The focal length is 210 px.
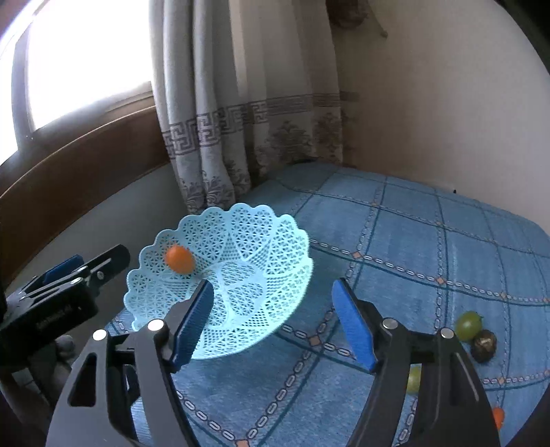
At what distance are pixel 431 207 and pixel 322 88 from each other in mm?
496

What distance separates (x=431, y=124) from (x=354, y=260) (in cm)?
94.2

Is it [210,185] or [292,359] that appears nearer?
[292,359]

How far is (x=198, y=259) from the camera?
285 millimetres

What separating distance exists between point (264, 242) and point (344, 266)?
0.108m

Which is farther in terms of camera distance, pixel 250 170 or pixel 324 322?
pixel 250 170

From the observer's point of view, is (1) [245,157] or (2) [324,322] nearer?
(2) [324,322]

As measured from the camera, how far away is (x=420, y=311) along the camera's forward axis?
18.5cm

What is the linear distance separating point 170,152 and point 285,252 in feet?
0.780

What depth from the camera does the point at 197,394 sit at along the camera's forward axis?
0.477ft

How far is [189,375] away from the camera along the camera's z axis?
0.533 feet

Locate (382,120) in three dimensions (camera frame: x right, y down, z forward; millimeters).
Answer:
(540, -524, 848)

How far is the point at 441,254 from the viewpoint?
0.237 m

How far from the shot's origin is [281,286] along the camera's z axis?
0.230m

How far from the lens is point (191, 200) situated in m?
0.321

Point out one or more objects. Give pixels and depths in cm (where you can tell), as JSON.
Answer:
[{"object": "blue quilted bedspread", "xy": [413, 241], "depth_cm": 26.7}, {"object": "green grape", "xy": [468, 325]}, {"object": "basket", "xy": [241, 275], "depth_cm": 26.1}, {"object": "curtain", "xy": [213, 138], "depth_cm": 27.3}]

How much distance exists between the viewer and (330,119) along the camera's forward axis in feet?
2.103

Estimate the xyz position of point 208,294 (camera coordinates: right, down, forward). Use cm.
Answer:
(-3.3, 3.5, 10.2)
